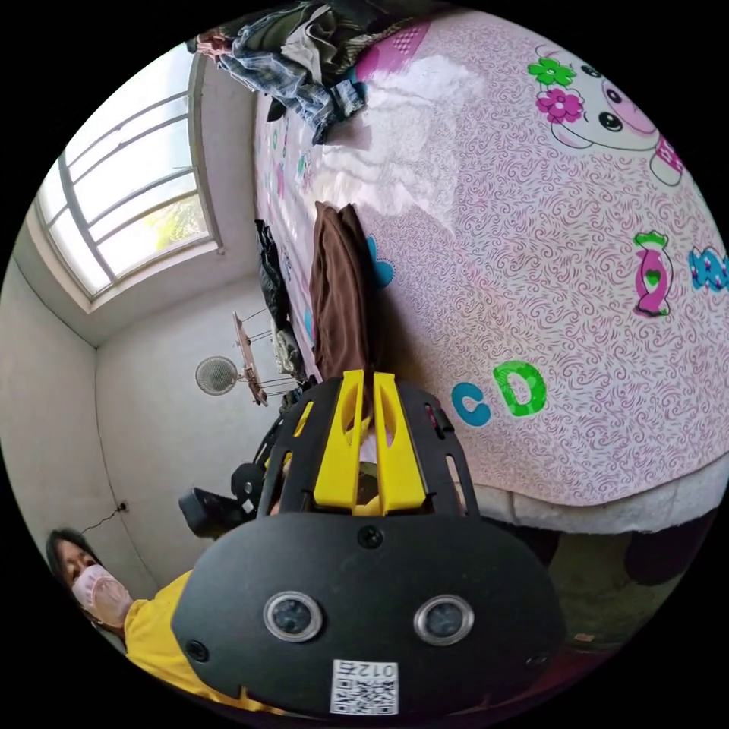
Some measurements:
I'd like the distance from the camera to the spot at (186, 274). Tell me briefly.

Close to 175.0 cm.

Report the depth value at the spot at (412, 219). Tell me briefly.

18.0 cm.

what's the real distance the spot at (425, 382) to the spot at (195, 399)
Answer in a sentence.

That's roughly 240.6 cm.

